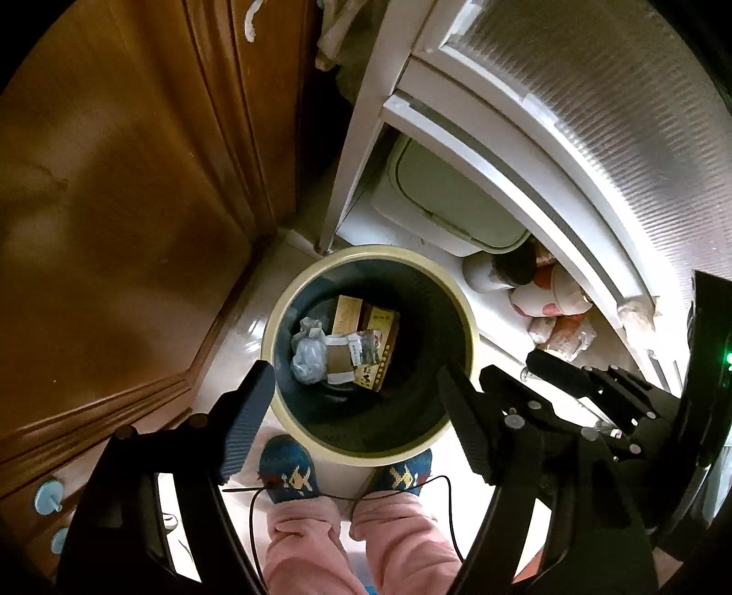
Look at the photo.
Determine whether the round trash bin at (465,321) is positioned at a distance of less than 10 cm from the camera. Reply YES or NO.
NO

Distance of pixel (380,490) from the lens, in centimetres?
Approx. 45.3 cm

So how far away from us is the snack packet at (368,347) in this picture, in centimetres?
Approx. 42.8 cm

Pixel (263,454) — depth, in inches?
Approx. 17.5 in

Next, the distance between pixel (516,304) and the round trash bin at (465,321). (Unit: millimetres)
Approx. 220 mm

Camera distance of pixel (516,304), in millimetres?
Approx. 448 mm

